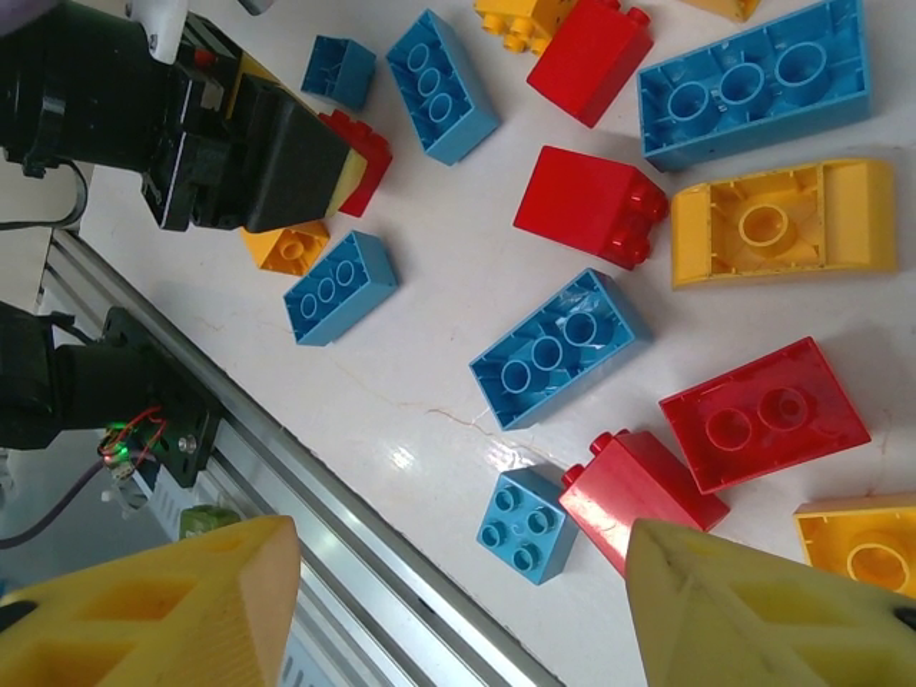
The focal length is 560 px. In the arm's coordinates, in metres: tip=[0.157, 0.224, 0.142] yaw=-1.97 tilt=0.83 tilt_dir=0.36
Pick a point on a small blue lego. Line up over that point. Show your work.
Small blue lego: at (345, 286)
Going straight down, the gripper lands at: (658, 479)
Gap right in the image ≈ -0.157 m
Gap up in the image ≈ 0.081 m
Image right, in the arm's axes = (cos(yaw), sin(yaw)) = (cos(-1.97), sin(-1.97)) = (-0.389, -0.921)
Image up, in the arm's axes = (-sin(yaw), cos(yaw)) = (0.921, -0.389)
Move = gap right * image right + gap up * image up = -0.157 * (-0.389, -0.921) + 0.081 * (0.921, -0.389) = (0.136, 0.113) m
Goal = tip + move = (0.157, 0.224) + (0.136, 0.113) = (0.293, 0.337) m
Length of the move = sqrt(0.136^2 + 0.113^2) = 0.177 m
Lined up before moving (within 0.02 m)? 0.177 >= 0.02, so no
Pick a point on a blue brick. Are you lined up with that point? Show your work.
Blue brick: at (790, 78)
Going straight down, the gripper lands at: (658, 479)
Gap right in the image ≈ 0.040 m
Gap up in the image ≈ 0.123 m
Image right, in the arm's axes = (cos(yaw), sin(yaw)) = (cos(-1.97), sin(-1.97)) = (-0.389, -0.921)
Image up, in the arm's axes = (-sin(yaw), cos(yaw)) = (0.921, -0.389)
Move = gap right * image right + gap up * image up = 0.040 * (-0.389, -0.921) + 0.123 * (0.921, -0.389) = (0.098, -0.085) m
Goal = tip + move = (0.157, 0.224) + (0.098, -0.085) = (0.255, 0.139) m
Length of the move = sqrt(0.098^2 + (-0.085)^2) = 0.130 m
Lined up (within 0.02 m)? 0.130 >= 0.02, so no
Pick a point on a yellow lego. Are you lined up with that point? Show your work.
Yellow lego: at (822, 215)
Going straight down, the gripper lands at: (658, 479)
Gap right in the image ≈ 0.047 m
Gap up in the image ≈ 0.076 m
Image right, in the arm's axes = (cos(yaw), sin(yaw)) = (cos(-1.97), sin(-1.97)) = (-0.389, -0.921)
Image up, in the arm's axes = (-sin(yaw), cos(yaw)) = (0.921, -0.389)
Move = gap right * image right + gap up * image up = 0.047 * (-0.389, -0.921) + 0.076 * (0.921, -0.389) = (0.052, -0.073) m
Goal = tip + move = (0.157, 0.224) + (0.052, -0.073) = (0.209, 0.151) m
Length of the move = sqrt(0.052^2 + (-0.073)^2) = 0.090 m
Lined up (within 0.02 m)? 0.090 >= 0.02, so no
